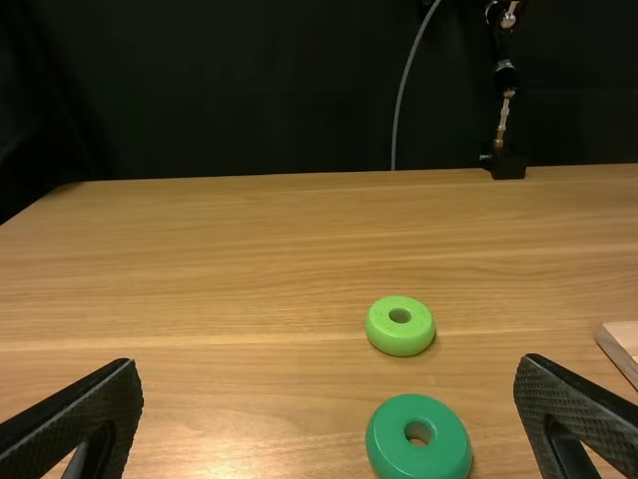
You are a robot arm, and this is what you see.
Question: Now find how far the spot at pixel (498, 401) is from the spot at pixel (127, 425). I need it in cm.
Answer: That's roughly 24.6cm.

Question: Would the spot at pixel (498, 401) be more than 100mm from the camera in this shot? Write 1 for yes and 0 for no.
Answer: 1

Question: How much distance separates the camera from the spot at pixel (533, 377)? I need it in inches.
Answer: The depth is 2.9in.

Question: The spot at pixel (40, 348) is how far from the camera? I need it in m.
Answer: Close to 0.311m.

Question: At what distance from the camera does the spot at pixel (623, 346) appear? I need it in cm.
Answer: That's 26.4cm.

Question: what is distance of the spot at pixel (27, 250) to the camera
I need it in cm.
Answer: It's roughly 44.5cm from the lens.

